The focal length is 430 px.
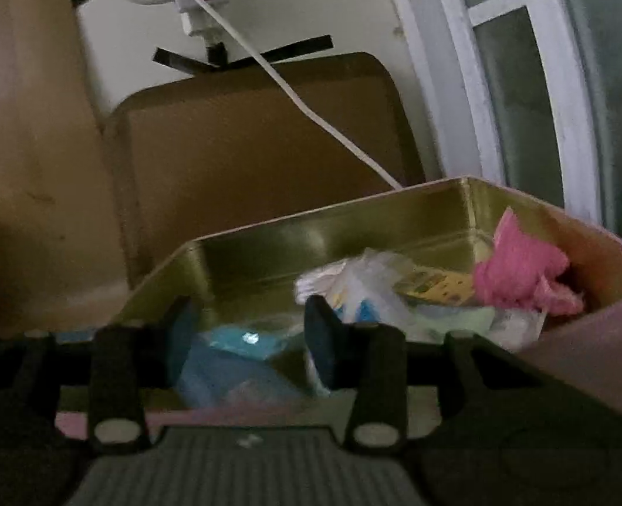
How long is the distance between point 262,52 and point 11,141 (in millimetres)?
350

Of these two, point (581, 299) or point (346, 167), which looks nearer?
point (581, 299)

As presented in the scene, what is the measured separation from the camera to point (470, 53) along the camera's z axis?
0.457 m

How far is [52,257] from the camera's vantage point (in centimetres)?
49.9

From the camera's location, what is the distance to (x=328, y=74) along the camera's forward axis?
1.574 feet

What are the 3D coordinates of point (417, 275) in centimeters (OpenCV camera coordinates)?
(9.0, 2.0, 35.8)

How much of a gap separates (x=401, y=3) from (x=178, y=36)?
0.290 m

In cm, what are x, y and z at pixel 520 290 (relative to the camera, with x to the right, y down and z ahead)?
(13.3, 2.6, 25.2)

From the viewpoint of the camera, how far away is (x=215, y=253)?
0.446 m

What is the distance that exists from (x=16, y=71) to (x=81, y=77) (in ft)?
0.323

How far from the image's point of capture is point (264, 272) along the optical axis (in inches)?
17.77

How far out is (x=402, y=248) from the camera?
1.452 ft

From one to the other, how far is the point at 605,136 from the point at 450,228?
0.193m

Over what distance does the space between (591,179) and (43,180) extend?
59.6 centimetres

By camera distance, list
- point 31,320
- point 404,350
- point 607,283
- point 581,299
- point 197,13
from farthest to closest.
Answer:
point 31,320, point 197,13, point 581,299, point 607,283, point 404,350

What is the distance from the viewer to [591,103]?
274mm

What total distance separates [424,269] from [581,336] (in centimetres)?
23.0

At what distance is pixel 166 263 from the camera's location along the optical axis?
1.248 ft

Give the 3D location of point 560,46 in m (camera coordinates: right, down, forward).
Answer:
(0.201, -0.149, 0.269)

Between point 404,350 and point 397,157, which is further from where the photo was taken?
point 397,157

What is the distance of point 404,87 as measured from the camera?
533 mm

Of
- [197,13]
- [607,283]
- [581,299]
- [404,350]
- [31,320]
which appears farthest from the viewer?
[31,320]

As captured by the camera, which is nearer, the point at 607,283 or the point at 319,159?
the point at 607,283
